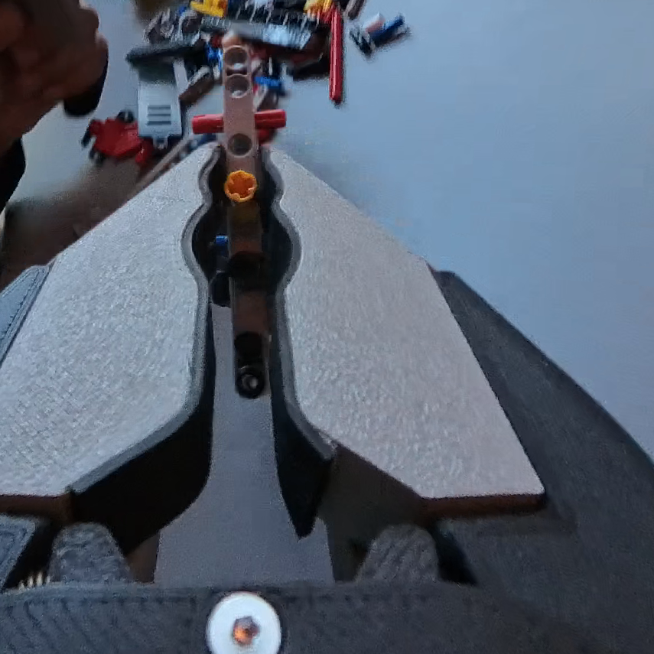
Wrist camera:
**Question:** Does the partly built model located at (237,112) lie beyond 0.07 m of the camera? (Y/N)
**Answer:** Y.

**Question:** So how far away from us is the surface at (125,346) in this picture? Tell me briefly.
**Answer:** Maybe 0.081 m.

**Question:** Would the surface at (598,496) be more than 0.17 m from the camera in this shot? (Y/N)
**Answer:** N.

**Question:** Work out which of the surface at (265,618) and the surface at (425,115) is closer to the camera. Tell me briefly.
**Answer:** The surface at (265,618).

**Question:** Is the surface at (213,463) more remote from the camera than the surface at (449,297)? (Y/N)
**Answer:** Y.

**Question:** For the log: distance between the surface at (598,496) and the partly built model located at (237,112)? Tell me briefly.
**Answer:** They're about 0.111 m apart.

**Question:** Not the pixel distance, the real one: how far is the surface at (425,115) from the surface at (436,295)? Tell me briefly.
**Answer:** ~0.141 m

**Question:** Along the viewing direction, how far away is the surface at (436,295)? Tell me briefly.
**Answer:** The camera is 0.095 m from the surface at (436,295).

